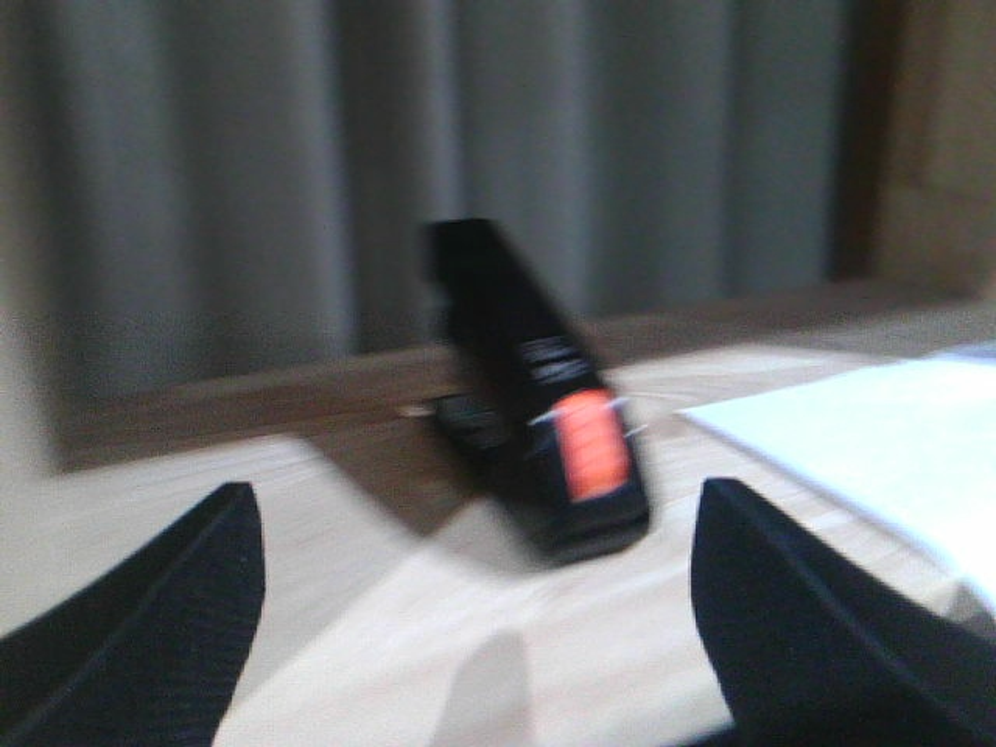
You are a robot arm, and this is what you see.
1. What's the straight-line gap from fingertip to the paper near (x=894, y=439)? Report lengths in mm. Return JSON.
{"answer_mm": 264}
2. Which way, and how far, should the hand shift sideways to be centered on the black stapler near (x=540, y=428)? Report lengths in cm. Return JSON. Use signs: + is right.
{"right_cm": 2.1}
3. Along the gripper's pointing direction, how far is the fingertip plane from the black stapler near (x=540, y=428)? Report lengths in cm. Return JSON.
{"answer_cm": 11.1}
